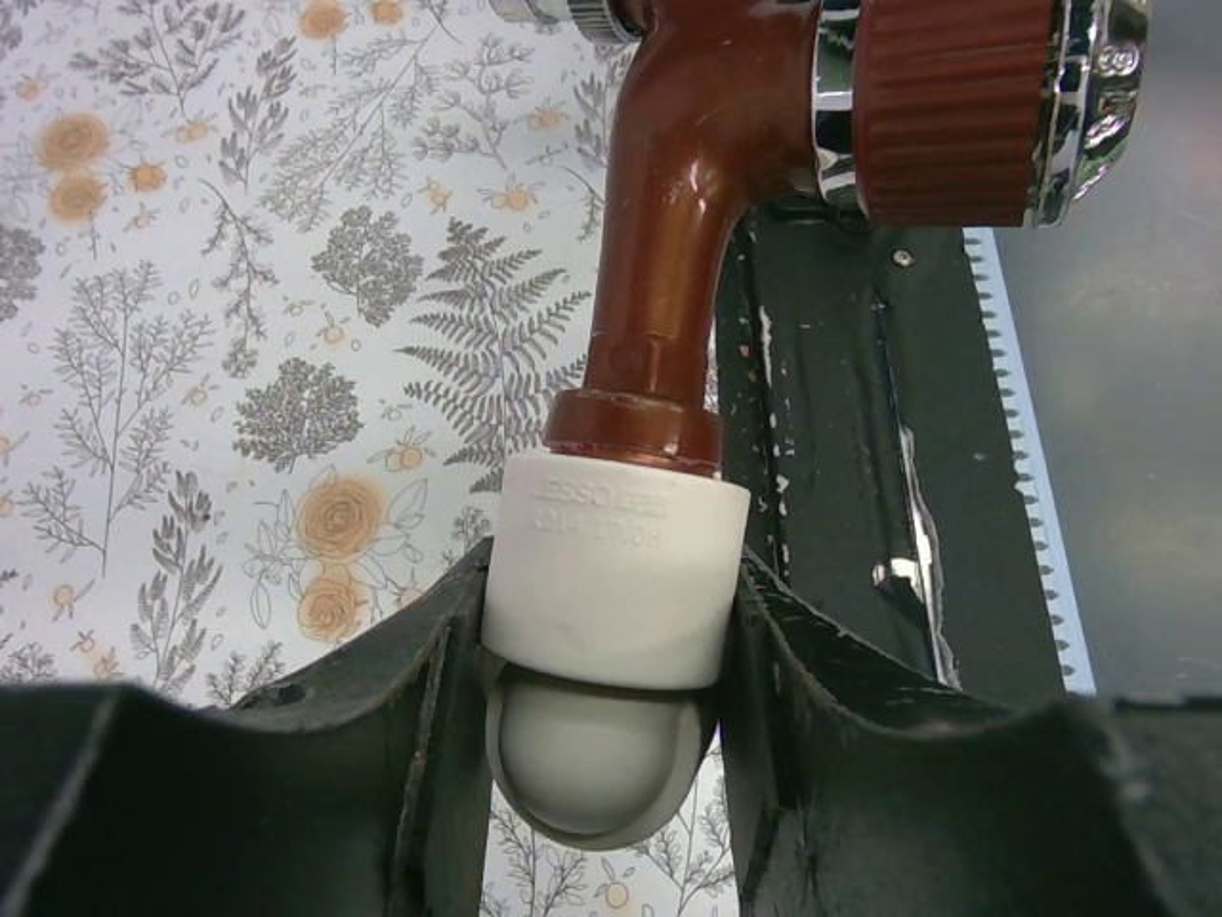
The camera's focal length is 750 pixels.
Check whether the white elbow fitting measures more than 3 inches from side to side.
No.

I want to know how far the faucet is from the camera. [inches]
About 4 inches.

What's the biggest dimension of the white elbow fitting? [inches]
About 2 inches.

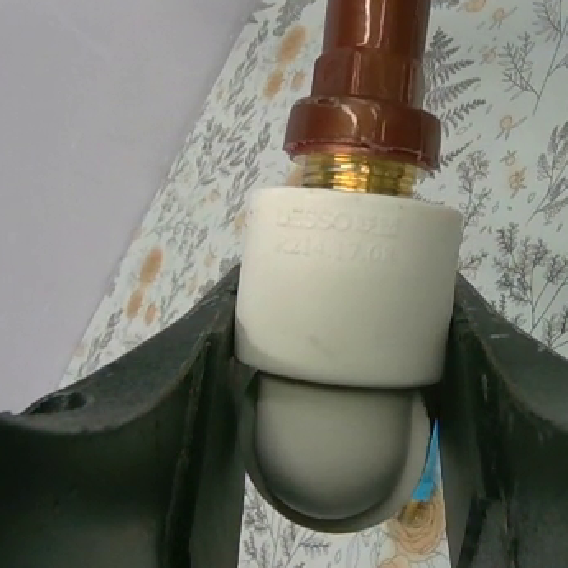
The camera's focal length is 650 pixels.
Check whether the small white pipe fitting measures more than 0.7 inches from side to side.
Yes.

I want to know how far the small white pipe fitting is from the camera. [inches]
About 4 inches.

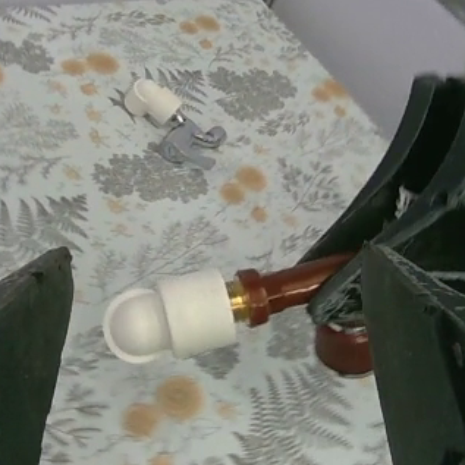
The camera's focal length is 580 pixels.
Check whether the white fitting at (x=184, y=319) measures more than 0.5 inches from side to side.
Yes.

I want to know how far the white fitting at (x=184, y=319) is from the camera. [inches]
About 10 inches.

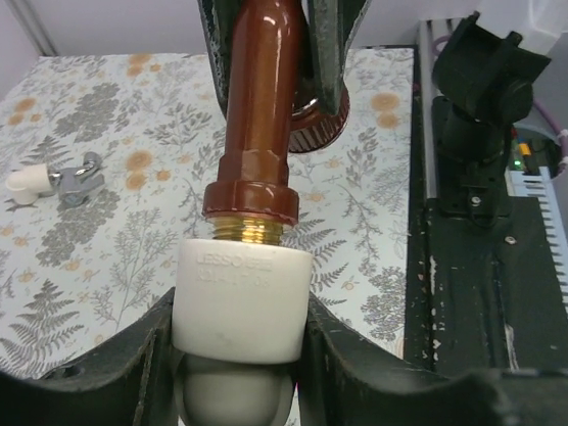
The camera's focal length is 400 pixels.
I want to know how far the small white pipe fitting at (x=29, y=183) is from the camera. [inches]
About 21 inches.

